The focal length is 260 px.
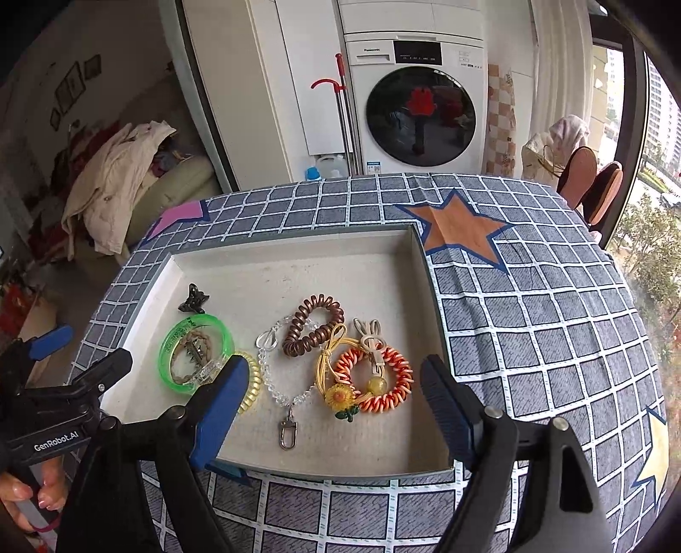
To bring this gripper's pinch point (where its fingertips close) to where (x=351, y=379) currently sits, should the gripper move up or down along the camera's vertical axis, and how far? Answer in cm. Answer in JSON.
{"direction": "down", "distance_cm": 2.8}

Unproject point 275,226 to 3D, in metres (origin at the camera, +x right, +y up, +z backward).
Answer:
(-0.077, 0.085, -0.335)

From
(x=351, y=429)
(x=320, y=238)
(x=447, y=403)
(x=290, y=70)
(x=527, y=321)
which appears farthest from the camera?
(x=290, y=70)

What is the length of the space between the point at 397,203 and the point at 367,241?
0.11 m

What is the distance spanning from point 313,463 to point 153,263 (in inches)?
14.45

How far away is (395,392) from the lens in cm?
16.2

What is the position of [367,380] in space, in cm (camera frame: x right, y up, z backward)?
(2.4, -6.4, -17.9)

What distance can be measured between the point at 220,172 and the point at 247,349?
1.09 m

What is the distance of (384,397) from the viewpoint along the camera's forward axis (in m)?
0.16

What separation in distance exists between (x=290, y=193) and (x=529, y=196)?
15.14 inches

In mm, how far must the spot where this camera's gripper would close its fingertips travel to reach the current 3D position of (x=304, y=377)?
69

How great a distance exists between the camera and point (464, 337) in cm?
19.2

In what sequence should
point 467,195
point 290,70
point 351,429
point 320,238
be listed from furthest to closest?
point 290,70
point 467,195
point 320,238
point 351,429

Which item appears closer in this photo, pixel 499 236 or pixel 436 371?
pixel 436 371

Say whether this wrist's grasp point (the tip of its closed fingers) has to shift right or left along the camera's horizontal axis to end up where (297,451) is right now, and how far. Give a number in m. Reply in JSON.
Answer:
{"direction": "left", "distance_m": 0.025}

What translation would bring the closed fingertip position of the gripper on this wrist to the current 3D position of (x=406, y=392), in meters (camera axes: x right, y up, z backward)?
(0.048, -0.032, -0.034)

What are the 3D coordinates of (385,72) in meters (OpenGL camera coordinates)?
(0.214, 0.897, -0.786)

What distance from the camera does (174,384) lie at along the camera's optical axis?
0.570 feet

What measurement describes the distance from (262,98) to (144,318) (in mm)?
876

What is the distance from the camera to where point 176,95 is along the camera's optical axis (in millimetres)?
901

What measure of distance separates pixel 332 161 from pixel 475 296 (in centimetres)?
120.2

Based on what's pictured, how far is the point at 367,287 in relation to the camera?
9.41 inches

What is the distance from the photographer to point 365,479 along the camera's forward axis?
0.375 ft

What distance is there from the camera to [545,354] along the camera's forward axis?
6.43 inches

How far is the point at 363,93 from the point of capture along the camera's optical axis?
88.1cm

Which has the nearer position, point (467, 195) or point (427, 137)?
point (467, 195)
